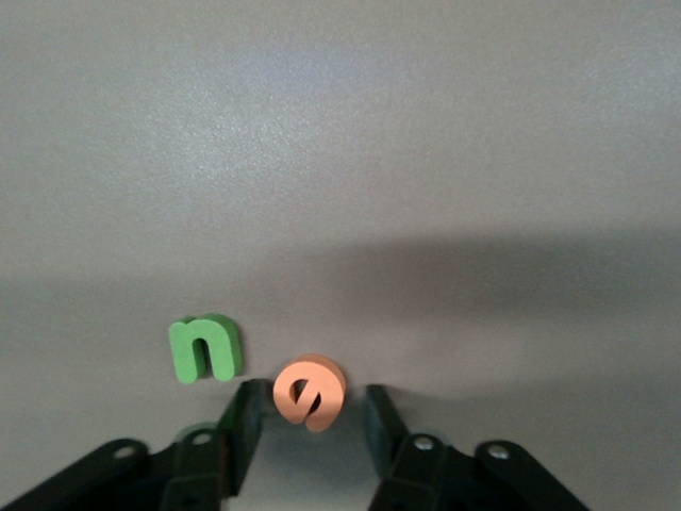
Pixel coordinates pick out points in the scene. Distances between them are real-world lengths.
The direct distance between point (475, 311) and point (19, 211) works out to 17.6 cm.
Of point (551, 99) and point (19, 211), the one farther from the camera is point (19, 211).
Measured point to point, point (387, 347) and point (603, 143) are 9.9 cm apart.
